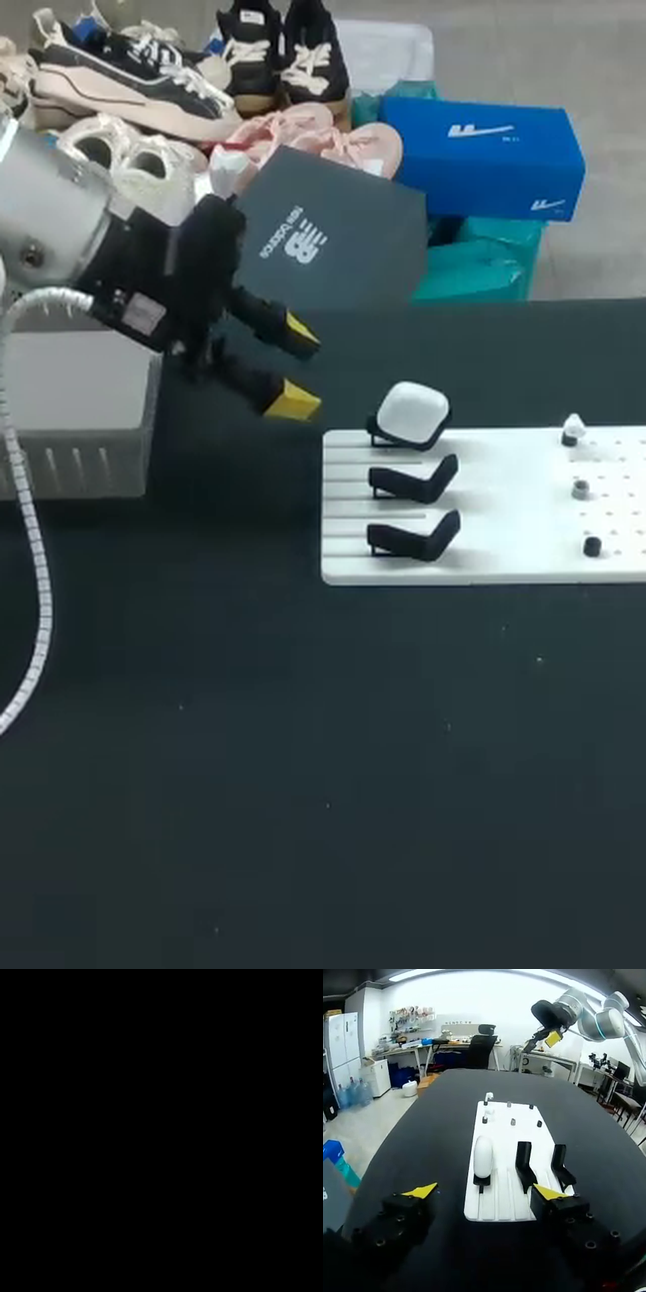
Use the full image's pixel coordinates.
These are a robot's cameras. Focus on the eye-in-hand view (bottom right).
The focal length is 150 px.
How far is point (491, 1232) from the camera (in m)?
0.15
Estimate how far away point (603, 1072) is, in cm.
209.7
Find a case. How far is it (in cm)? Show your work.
Location: (483, 1156)
Edges: (483, 1135), (483, 1178)
Apparent span = 1178 - 1135 = 43 px
True span: about 5.2 cm
Depth = focal length * true span / apparent span = 150 * 5.2 / 43 = 18.1 cm
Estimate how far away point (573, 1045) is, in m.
2.30
